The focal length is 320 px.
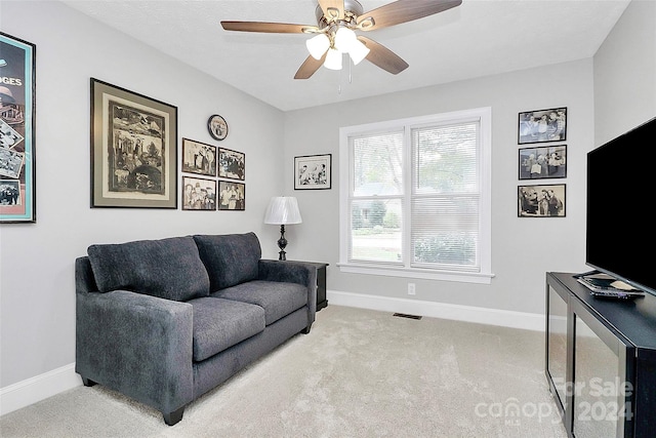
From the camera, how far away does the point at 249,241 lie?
10.6ft

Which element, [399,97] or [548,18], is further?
[399,97]

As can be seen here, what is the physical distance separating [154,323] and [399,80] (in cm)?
312

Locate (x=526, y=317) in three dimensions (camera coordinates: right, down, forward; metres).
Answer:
(1.96, 0.97, 3.14)

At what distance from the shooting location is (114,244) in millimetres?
2172

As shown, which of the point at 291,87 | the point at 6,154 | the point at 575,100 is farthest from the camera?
the point at 291,87

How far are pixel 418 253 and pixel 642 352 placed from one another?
273 centimetres

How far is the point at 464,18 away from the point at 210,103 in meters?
2.40

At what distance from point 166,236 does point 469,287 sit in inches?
120

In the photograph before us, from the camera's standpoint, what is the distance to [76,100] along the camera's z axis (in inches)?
85.6

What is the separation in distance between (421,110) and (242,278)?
8.63ft

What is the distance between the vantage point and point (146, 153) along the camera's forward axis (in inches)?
104

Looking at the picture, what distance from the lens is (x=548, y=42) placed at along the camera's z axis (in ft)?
8.60

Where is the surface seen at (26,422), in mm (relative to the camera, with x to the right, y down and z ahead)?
(-1651, 1110, 1738)

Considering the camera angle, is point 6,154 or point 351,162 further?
point 351,162

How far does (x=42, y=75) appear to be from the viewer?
200cm

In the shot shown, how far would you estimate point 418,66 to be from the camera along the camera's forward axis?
3.04m

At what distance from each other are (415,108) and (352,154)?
3.03 ft

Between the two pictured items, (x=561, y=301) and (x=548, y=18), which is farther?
(x=548, y=18)

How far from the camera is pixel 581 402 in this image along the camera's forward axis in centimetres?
138

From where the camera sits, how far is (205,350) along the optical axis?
183cm

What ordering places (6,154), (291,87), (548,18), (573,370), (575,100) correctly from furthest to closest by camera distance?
(291,87), (575,100), (548,18), (6,154), (573,370)

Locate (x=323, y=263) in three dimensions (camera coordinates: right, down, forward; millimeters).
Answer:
(-59, 567, 4090)
